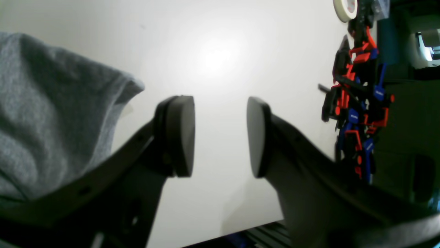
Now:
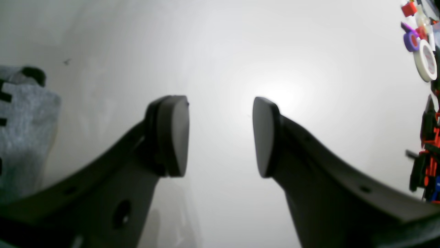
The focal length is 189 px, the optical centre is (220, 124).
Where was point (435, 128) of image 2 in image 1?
[348, 65]
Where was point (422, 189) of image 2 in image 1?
[335, 120]
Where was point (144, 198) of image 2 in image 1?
on the gripper
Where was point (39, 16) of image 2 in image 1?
out of view
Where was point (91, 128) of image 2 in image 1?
out of view
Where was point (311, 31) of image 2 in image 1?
out of view
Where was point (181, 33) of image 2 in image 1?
out of view
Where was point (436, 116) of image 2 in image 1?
[349, 52]
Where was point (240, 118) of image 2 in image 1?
[129, 24]
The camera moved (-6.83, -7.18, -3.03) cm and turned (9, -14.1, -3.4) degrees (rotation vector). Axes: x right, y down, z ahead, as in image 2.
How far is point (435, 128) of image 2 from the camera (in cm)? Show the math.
Same point in image 1: (348, 65)
Lens distortion: too large to triangulate
Depth ~ 44.4 cm
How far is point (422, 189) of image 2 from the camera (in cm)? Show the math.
Same point in image 1: (335, 120)
Lens distortion: too large to triangulate
Depth ~ 43.2 cm
